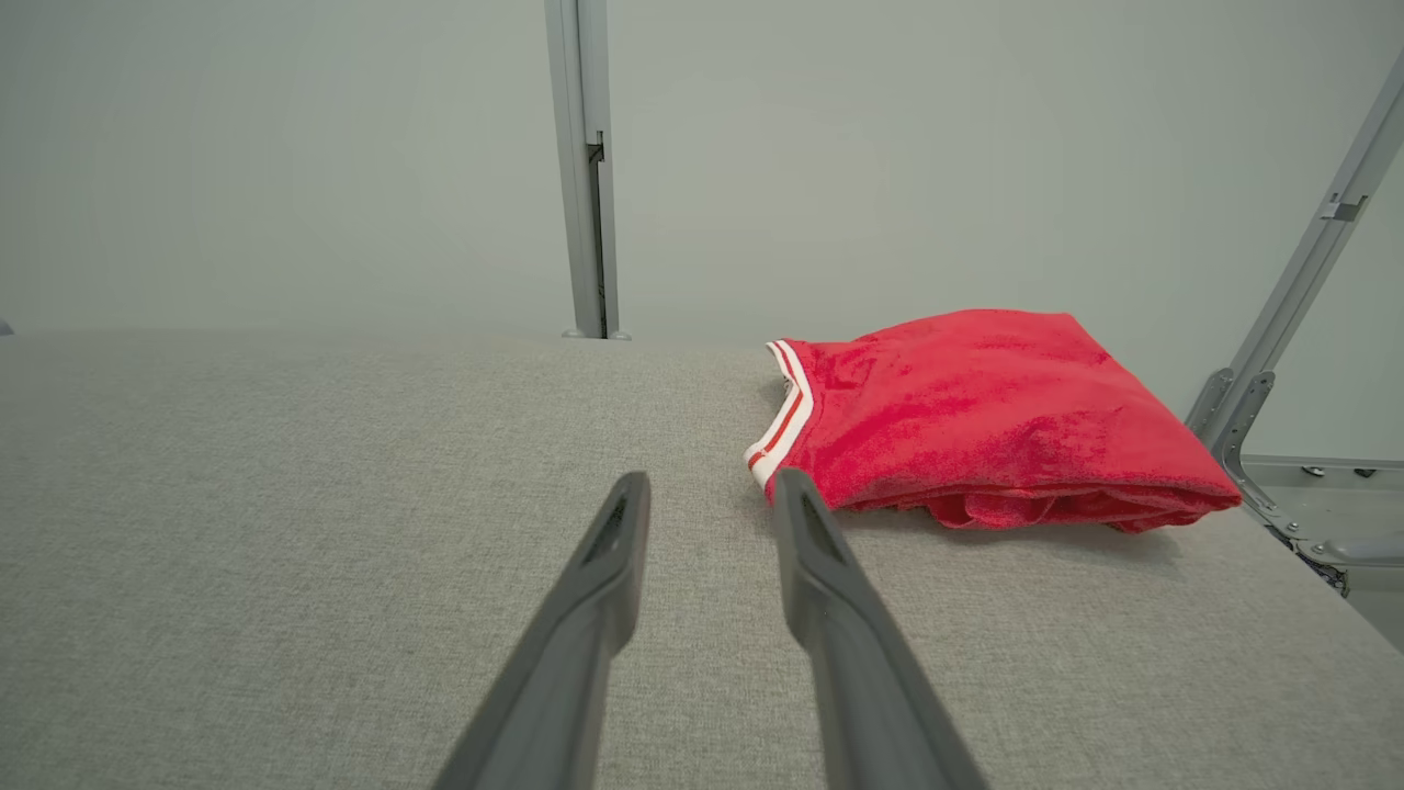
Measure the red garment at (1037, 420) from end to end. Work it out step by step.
Real span ≈ 19.1 cm
Opposite edges: (777, 415), (1180, 423)
Span in the image = √((1180 - 777)² + (423 - 415)²) = 403 px
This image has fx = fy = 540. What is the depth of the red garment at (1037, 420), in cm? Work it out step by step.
Depth = focal length × real span / span in the image = 540 × 19.1 / 403 = 25.6 cm
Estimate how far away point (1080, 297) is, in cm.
76.1
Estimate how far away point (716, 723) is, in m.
0.183
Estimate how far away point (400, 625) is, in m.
0.205
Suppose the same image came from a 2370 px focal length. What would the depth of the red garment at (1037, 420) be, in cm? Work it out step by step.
Depth = focal length × real span / span in the image = 2370 × 19.1 / 403 = 112.3 cm
